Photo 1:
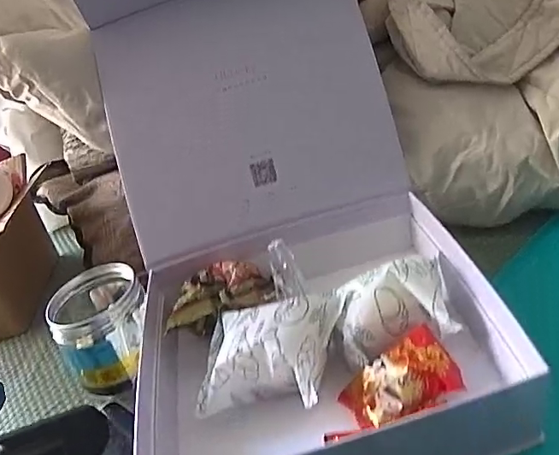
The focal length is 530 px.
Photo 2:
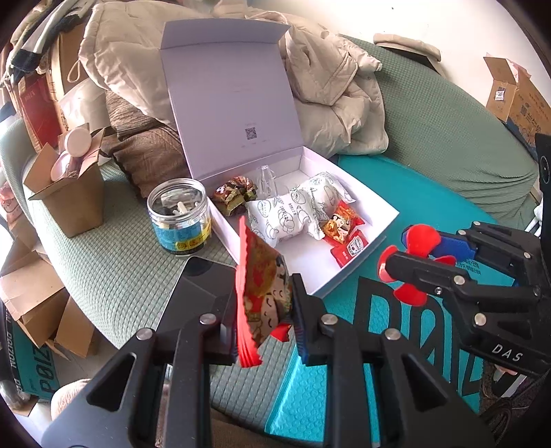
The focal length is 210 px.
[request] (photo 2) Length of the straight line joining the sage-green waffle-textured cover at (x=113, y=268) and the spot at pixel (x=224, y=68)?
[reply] About 36.5 cm.
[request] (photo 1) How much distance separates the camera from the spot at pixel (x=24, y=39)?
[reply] About 42.1 cm.
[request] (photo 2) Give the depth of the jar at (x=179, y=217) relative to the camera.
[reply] About 22.7 cm.
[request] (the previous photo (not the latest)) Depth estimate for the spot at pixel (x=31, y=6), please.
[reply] About 42.9 cm.
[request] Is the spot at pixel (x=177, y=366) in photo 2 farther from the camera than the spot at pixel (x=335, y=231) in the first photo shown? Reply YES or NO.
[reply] NO.
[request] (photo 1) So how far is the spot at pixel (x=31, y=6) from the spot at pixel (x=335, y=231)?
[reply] About 36.0 cm.
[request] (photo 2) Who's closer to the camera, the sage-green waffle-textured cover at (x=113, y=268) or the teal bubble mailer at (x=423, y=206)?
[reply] The sage-green waffle-textured cover.
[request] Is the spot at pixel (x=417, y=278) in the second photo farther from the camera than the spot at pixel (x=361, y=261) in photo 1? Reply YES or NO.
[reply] NO.
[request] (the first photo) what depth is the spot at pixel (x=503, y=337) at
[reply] About 28.3 cm.
